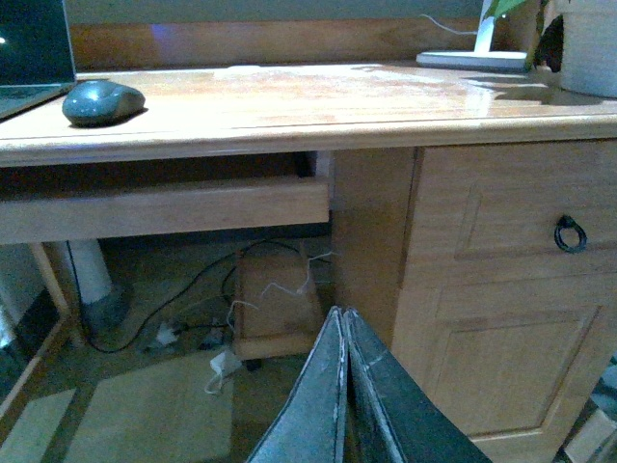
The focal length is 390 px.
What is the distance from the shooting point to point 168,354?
1103 millimetres

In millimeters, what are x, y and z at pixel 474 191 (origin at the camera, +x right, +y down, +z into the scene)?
(183, -49, 422)

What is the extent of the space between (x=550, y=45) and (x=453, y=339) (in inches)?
17.87

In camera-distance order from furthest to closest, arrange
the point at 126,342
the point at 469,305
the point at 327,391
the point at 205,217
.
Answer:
the point at 126,342
the point at 469,305
the point at 205,217
the point at 327,391

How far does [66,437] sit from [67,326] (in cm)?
31.1

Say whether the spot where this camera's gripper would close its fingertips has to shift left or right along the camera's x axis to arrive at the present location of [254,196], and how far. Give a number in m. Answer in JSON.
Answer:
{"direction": "left", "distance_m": 0.062}

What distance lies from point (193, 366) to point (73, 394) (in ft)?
0.993

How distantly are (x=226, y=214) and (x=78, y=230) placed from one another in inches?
5.61

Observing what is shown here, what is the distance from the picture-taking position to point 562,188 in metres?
0.432

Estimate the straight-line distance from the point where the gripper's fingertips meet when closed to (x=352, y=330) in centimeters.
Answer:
1.2

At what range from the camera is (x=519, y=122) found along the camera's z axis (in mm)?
376

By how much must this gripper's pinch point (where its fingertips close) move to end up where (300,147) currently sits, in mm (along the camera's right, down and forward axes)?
(-16, -107, 262)

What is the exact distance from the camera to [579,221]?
1.513 ft

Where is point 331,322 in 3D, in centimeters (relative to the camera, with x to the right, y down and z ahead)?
(0.5, 2.1, 9.1)

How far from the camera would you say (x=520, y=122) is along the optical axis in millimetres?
376

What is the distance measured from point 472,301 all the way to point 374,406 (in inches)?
19.58

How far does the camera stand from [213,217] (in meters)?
0.382

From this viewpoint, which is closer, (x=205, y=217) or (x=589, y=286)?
(x=205, y=217)

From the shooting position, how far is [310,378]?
7.3 cm

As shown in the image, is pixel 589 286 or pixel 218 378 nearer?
pixel 589 286

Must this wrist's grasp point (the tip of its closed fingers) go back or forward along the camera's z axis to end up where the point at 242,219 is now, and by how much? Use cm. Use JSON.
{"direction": "forward", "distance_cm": 28.7}

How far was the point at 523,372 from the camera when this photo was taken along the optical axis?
2.057 ft

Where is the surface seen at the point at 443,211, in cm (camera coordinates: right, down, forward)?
(15.3, -2.8, 43.3)

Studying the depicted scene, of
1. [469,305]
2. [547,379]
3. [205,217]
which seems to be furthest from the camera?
[547,379]

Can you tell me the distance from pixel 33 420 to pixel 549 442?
1.161m

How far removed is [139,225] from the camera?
1.233ft

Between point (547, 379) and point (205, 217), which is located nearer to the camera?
point (205, 217)
